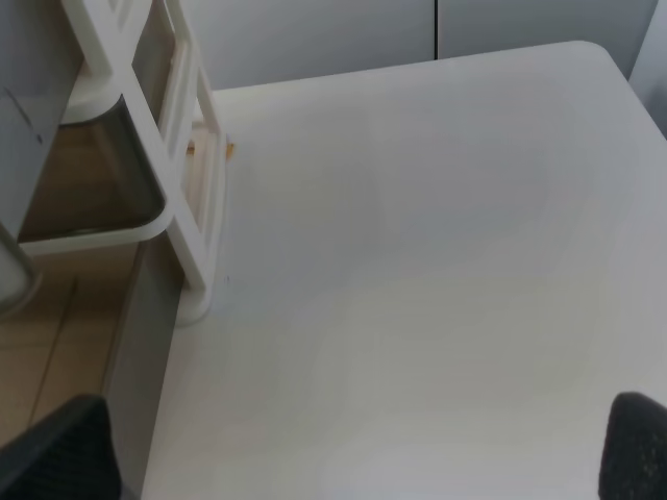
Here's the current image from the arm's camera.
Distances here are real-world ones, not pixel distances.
Pixel 45,478 and pixel 252,33 sit about 650 mm from each other.
Looking through the camera, pixel 478,452 is about 373 mm away.
Measured from the camera, the closer of pixel 477,248 and pixel 144,200 is pixel 144,200.
